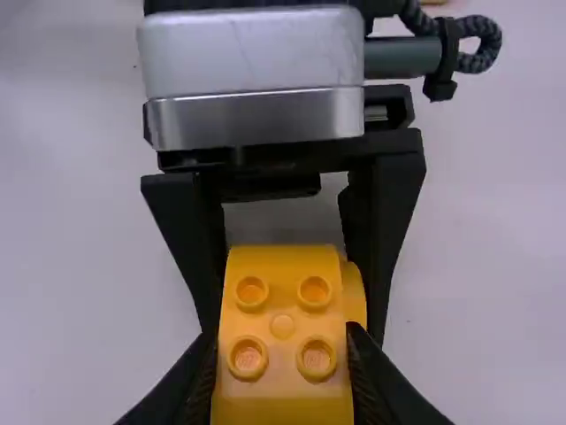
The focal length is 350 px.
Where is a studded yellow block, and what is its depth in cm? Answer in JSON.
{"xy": [292, 297], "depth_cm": 9.0}
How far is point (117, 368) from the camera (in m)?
0.145
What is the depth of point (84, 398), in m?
0.138
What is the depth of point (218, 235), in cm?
14.0
